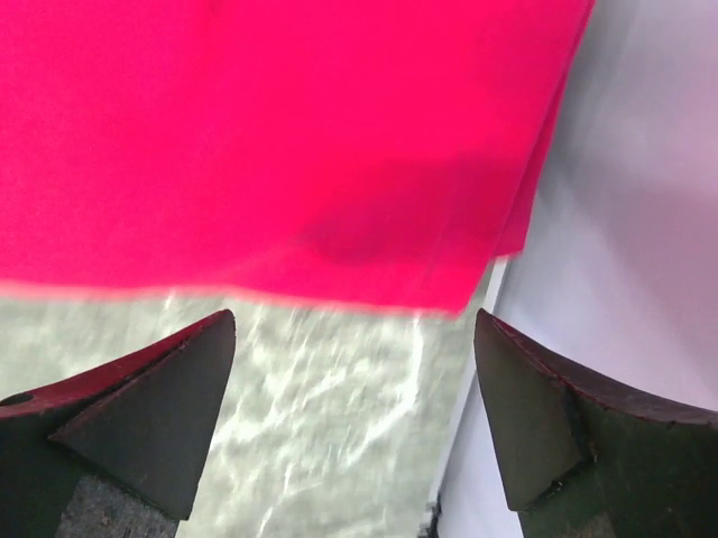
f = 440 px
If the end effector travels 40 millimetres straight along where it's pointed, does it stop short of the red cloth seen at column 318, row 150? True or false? true
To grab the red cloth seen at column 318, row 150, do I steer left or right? I'm going with left.
